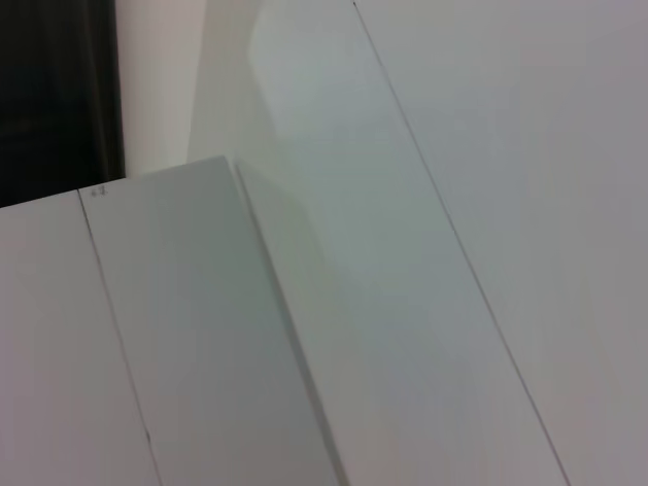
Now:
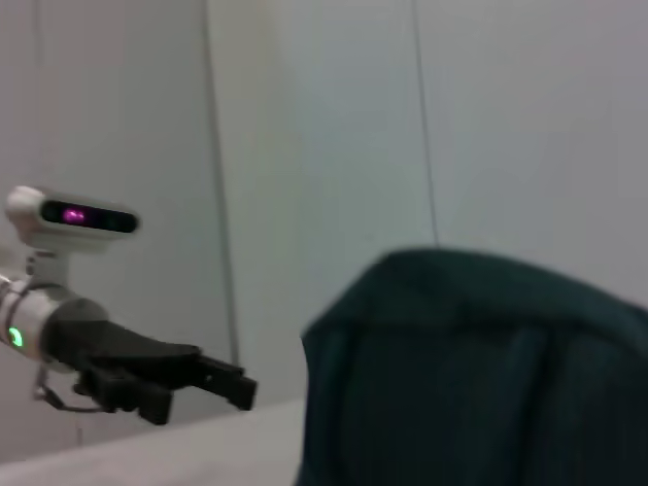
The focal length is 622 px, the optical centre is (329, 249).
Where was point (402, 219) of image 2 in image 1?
[506, 423]
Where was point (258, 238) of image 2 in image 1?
[362, 446]
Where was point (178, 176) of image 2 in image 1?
[269, 391]
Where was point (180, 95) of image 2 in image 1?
[253, 308]
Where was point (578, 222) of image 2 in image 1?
out of view
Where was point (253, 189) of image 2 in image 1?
[343, 392]
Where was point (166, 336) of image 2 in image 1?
out of view
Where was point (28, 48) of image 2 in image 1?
[102, 309]
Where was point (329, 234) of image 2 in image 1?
[431, 441]
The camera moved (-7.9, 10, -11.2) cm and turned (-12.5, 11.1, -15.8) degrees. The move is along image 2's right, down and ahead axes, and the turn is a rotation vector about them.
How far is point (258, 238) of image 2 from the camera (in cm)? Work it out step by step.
Match in image 1: (362, 446)
Lens distortion: small
With the camera's turn undone = (362, 446) rotated by (12.5, -11.1, 15.8) degrees = (208, 292)
Disparity in y = 292 - 238 = 54 px
Pixels from centre = 292 - 249 = 43 px
Depth = (focal length * move down - pixels from centre * move ahead) / disparity = (622 * 10 - 43 * (-11.2)) / 54 = (6220 - (-481.6)) / 54 = 6701.6 / 54 = 124.1 cm
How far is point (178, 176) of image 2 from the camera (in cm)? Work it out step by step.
Match in image 1: (269, 391)
Lens distortion: small
With the camera's turn undone = (269, 391) rotated by (12.5, -11.1, 15.8) degrees = (128, 218)
Disparity in x = 128 - 178 = -50 px
Pixels from centre = 128 - 329 = -201 px
Depth = (focal length * move right - pixels from centre * move ahead) / disparity = (622 * (-7.9) - (-201) * (-11.2)) / (-50) = (-4913.8 - 2251.2) / (-50) = -7165 / (-50) = 143.3 cm
